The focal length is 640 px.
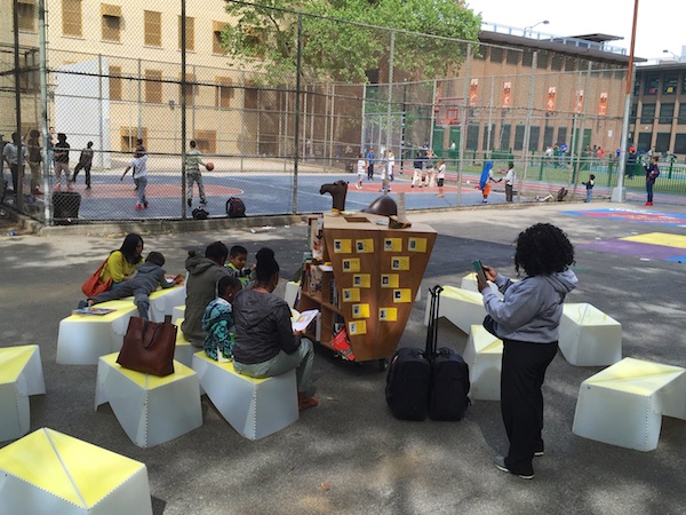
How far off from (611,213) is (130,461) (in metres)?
20.5

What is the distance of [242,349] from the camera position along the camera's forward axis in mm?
4793

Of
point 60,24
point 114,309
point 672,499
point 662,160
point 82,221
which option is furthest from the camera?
point 662,160

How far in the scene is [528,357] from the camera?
414cm

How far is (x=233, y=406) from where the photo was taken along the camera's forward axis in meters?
4.87

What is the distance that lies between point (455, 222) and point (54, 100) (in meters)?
16.1

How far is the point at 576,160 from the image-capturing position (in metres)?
24.8

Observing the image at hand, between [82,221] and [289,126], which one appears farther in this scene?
[289,126]

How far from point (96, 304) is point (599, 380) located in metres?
5.02

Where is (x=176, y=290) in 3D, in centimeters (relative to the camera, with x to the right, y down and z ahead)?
(-192, 38, 744)

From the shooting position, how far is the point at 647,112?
68812 millimetres

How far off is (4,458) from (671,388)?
472cm

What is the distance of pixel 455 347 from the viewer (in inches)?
278

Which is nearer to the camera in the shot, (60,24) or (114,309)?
(114,309)

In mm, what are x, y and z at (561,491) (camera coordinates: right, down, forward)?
(1441, 1539, 4234)

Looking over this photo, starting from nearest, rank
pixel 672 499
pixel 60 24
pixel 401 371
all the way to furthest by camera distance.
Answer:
pixel 672 499
pixel 401 371
pixel 60 24

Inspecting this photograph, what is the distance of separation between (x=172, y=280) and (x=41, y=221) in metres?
6.66

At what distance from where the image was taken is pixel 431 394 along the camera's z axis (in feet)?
17.0

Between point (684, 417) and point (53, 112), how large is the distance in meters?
24.3

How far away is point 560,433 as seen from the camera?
201 inches

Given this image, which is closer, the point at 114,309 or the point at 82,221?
the point at 114,309

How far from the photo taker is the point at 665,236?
1619 cm

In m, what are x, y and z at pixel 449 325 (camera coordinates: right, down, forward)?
(1.28, 0.81, 7.68)
